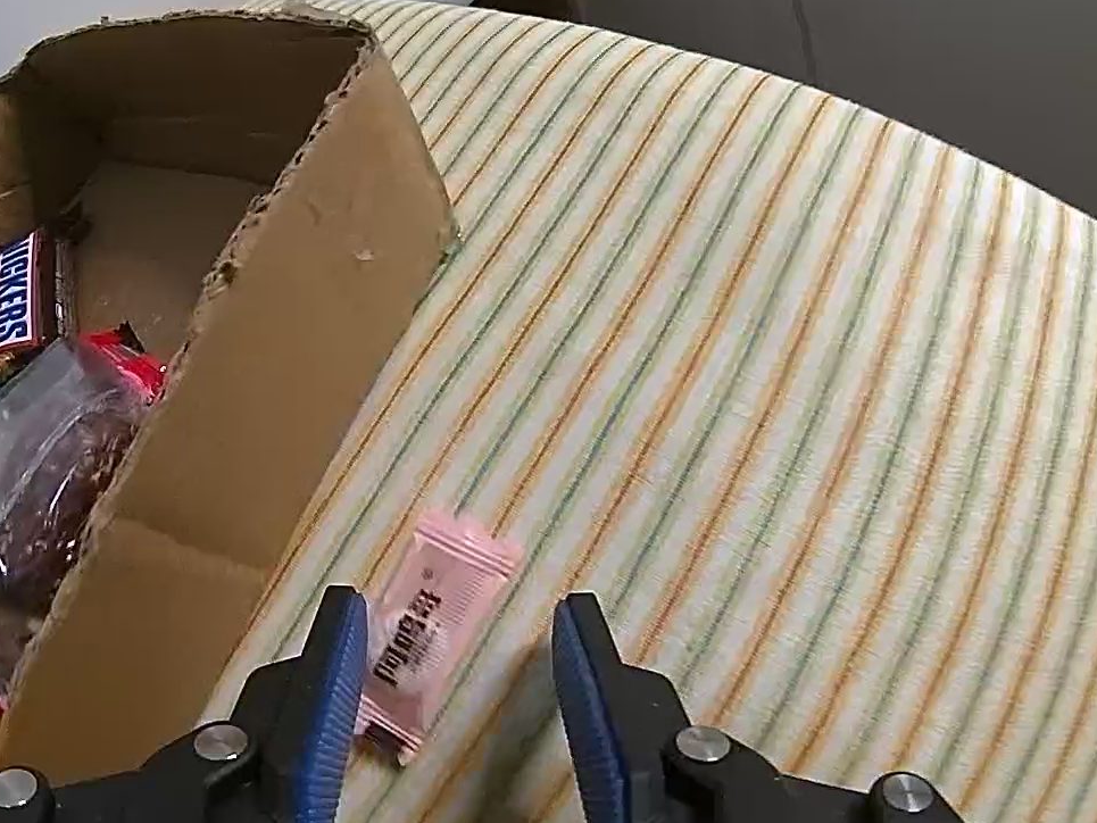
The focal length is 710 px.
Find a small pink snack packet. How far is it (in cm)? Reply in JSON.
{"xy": [440, 618], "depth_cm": 13.2}
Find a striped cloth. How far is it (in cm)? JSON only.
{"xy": [844, 397], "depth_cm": 12.7}
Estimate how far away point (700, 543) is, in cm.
12.6
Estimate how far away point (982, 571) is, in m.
0.11
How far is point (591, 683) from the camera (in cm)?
9.0
